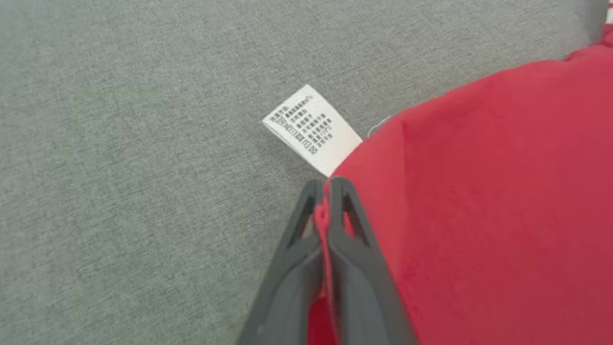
Query: Report the depth value at the spot at pixel 67,85.
Result: Around 7.0 inches.
Query: How far is the spot at pixel 245,88 to the spot at pixel 167,127?
Result: Around 1.6 inches.
Query: Quick one: depth of the spot at pixel 526,45?
Result: Around 8.4 inches.
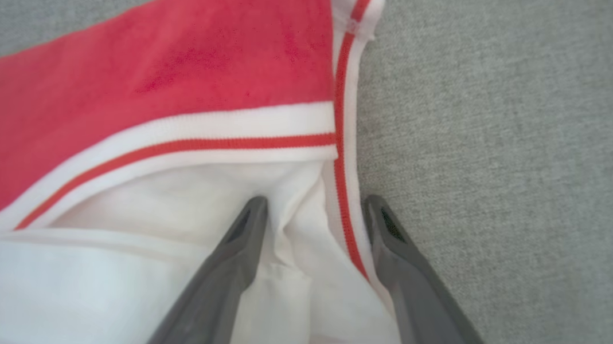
Query: Report the depth value at the spot at pixel 382,64.
Result: Around 3.8 inches.
Query: How far is the spot at pixel 188,210 to the spot at pixel 382,64?
Result: Around 3.3 inches.
Query: Quick one: depth of the spot at pixel 188,210?
Result: Around 4.0 inches.
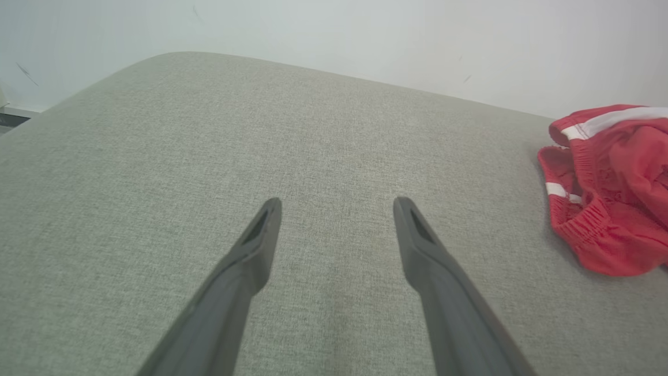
Query: Report the depth value at the spot at pixel 644,316.
Result: Around 7.4 inches.
Query: How far is the spot at pixel 315,334 to the spot at pixel 38,123?
Result: Around 12.5 inches.
Query: Quick one: depth of the spot at pixel 315,334?
Result: Around 6.1 inches.
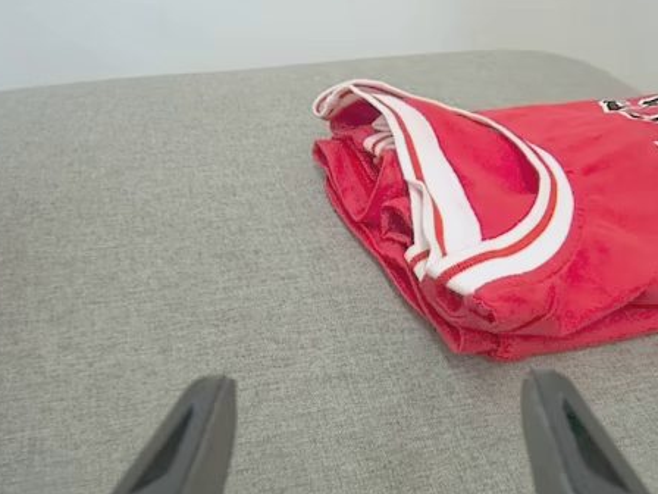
Query: Report the depth value at the spot at pixel 439,213.
Result: Around 10.0 inches.
Query: How far is the spot at pixel 426,319 to the spot at pixel 74,216?
Result: Around 6.0 inches.
Query: Quick one: depth of the spot at pixel 498,118?
Result: Around 13.2 inches.
